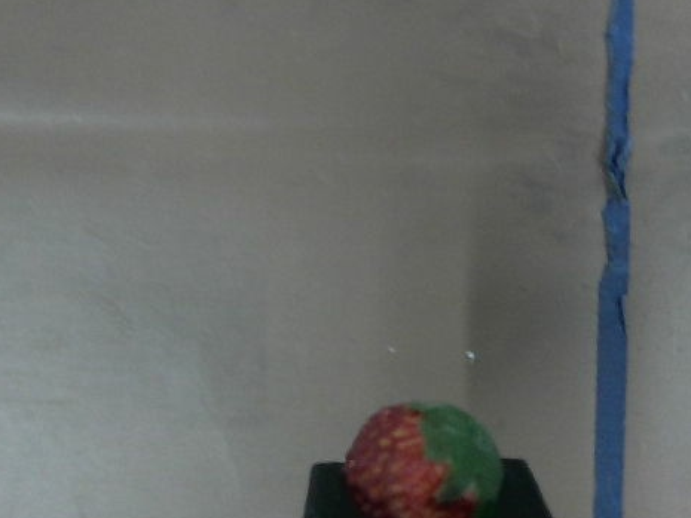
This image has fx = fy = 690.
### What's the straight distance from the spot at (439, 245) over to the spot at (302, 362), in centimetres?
roughly 5.9 centimetres

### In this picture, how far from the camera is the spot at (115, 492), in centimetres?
The depth is 22.9 centimetres.

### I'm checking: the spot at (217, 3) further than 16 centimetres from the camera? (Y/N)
Y

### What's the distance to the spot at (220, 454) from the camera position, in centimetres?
Its depth is about 22.8 centimetres.

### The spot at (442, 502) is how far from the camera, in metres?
The depth is 0.133 metres.

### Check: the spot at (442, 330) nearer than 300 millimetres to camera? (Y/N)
Y

